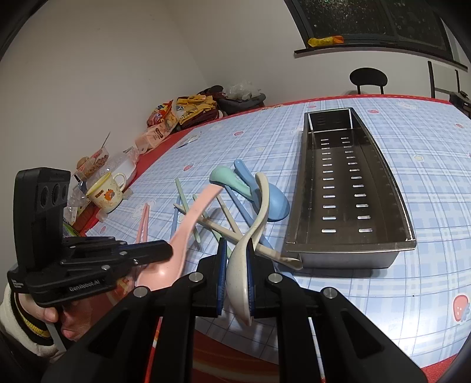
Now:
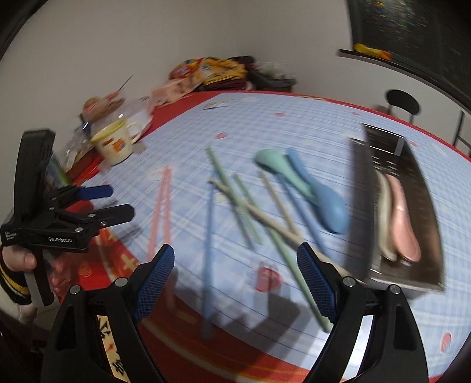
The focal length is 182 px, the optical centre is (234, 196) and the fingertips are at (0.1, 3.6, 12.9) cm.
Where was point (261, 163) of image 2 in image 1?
[213, 181]
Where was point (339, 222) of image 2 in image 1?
[275, 210]
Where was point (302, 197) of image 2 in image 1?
[245, 199]
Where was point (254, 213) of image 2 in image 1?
[202, 222]
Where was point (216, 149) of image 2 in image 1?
[183, 179]
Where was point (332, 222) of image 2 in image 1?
[267, 212]
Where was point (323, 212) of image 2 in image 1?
[258, 206]
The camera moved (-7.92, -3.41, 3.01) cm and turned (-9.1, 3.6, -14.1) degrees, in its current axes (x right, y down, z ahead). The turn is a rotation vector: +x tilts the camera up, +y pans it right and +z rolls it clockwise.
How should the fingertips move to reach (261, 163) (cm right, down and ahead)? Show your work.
Same point in image 1: (213, 181)
Lens distortion: small
Without the rotation = (213, 181) rotated by (9.1, -3.6, 14.1) degrees = (209, 145)
Disparity in x = 209 - 261 = -52 px
Pixels from centre = 209 - 234 = -25 px
Depth = (focal length × move right - pixels from centre × move ahead) / disparity = (182 × (-7.92) - (-25) × 3.01) / (-52) = (-1441.44 - (-75.25)) / (-52) = -1366.19 / (-52) = 26.3 cm
Right of the camera = (x - centre x) × depth / focal length = (261 - 234) × 26.3 / 182 = 3.9 cm
Down from the camera = (y - centre y) × depth / focal length = (163 - 196) × 26.3 / 182 = -4.8 cm
From the fingertips = (right, down, depth) - fingertips = (3.9, -4.8, 26.3) - (0.1, 3.6, 12.9) = (3.8, -8.4, 13.4) cm
Between the fingers? no
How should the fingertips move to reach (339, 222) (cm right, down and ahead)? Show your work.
Same point in image 1: (275, 210)
Lens distortion: too large to triangulate
Depth ≈ 16.4 cm
Right of the camera ≈ 10.9 cm
Down from the camera ≈ 2.7 cm
From the fingertips = (right, down, depth) - fingertips = (10.9, 2.7, 16.4) - (0.1, 3.6, 12.9) = (10.8, -0.9, 3.5) cm
Between the fingers? no
